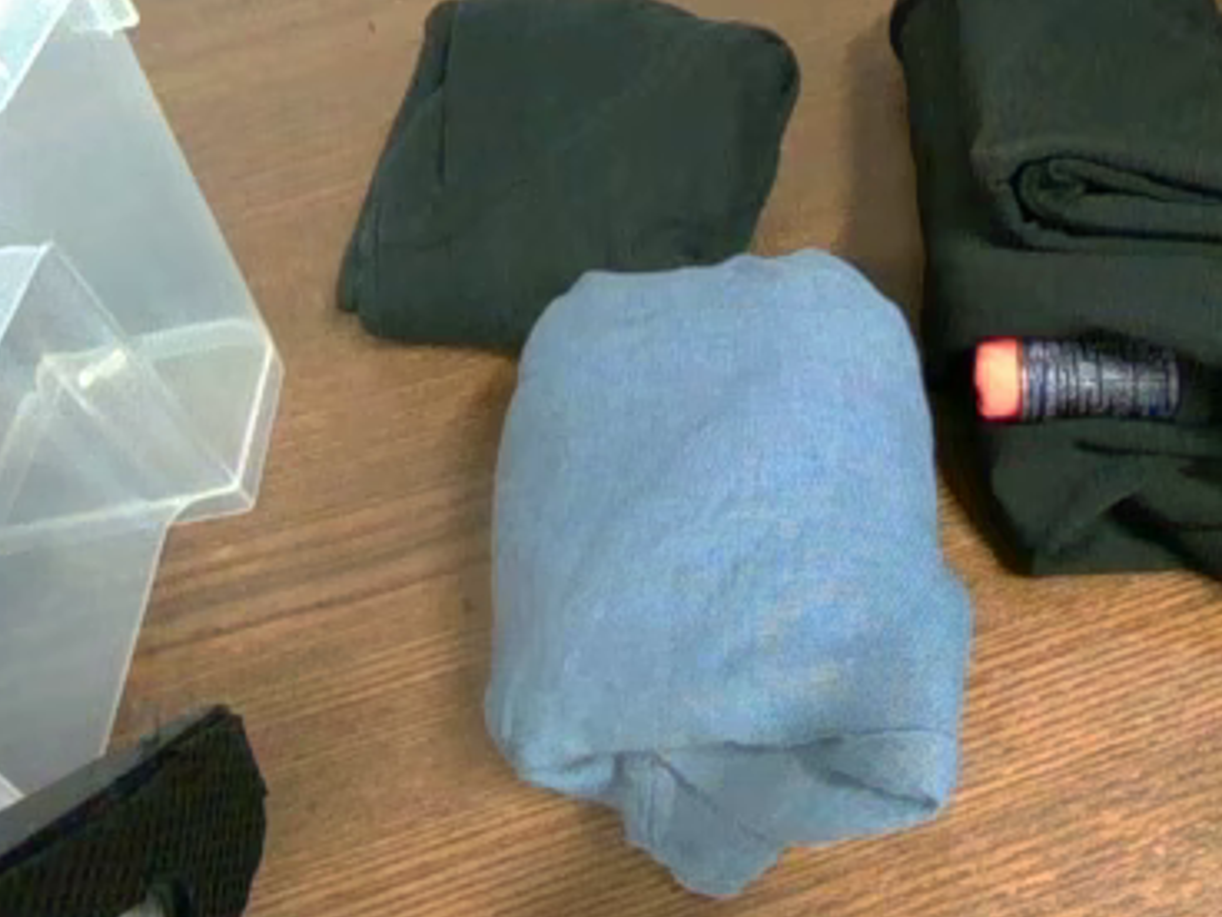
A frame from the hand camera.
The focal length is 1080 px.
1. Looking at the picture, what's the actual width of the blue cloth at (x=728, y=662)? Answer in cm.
8.9cm
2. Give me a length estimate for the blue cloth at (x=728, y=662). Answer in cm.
12.6cm
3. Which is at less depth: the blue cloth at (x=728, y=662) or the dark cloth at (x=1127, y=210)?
the blue cloth
